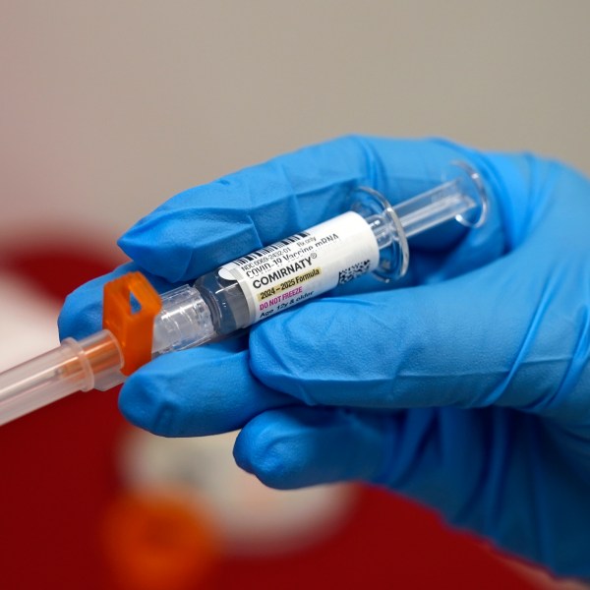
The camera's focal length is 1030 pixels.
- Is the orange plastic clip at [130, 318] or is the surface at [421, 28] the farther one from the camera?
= surface at [421, 28]
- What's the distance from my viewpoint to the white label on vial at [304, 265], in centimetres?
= 18.6
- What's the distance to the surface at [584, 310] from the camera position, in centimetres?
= 20.4
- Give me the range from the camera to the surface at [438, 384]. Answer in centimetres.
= 19.3
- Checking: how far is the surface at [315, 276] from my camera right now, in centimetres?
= 18.8
